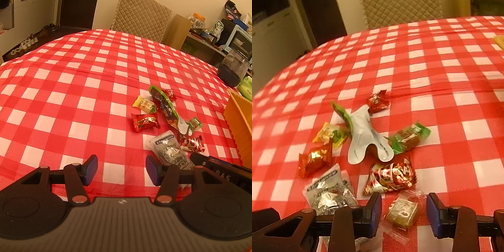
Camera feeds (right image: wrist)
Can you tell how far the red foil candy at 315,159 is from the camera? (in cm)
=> 21.8 centimeters
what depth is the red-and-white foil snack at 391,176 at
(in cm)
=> 17.8 centimeters
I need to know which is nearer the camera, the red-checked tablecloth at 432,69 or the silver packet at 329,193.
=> the silver packet
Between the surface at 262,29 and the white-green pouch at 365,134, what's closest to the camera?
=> the white-green pouch at 365,134
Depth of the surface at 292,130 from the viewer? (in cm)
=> 29.9 centimeters
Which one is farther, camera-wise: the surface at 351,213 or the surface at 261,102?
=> the surface at 261,102
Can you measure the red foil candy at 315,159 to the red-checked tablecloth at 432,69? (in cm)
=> 22.1 centimeters
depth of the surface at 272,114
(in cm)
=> 35.7 centimeters
